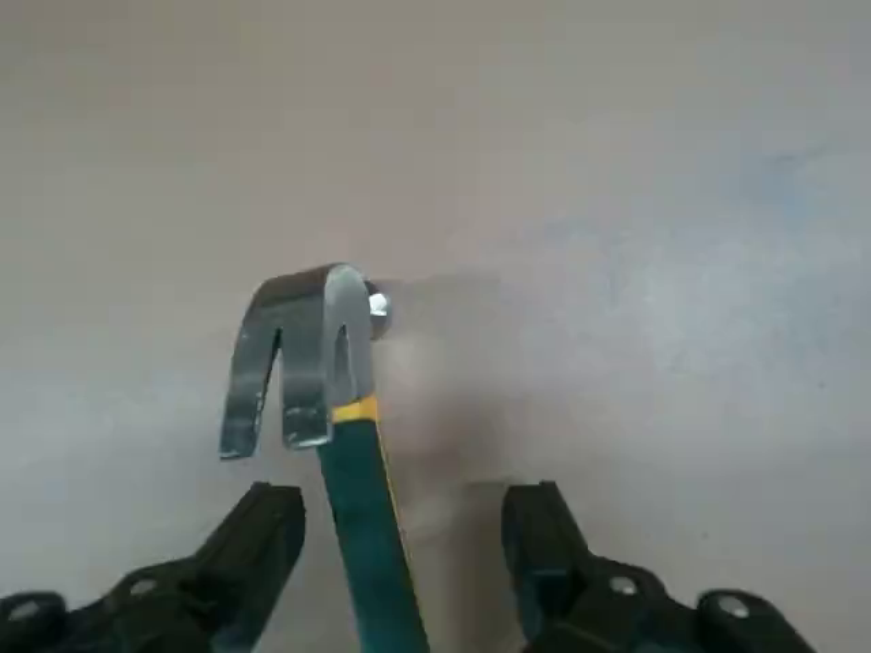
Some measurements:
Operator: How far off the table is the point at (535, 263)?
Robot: 0 millimeters
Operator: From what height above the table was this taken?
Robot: 199 millimeters
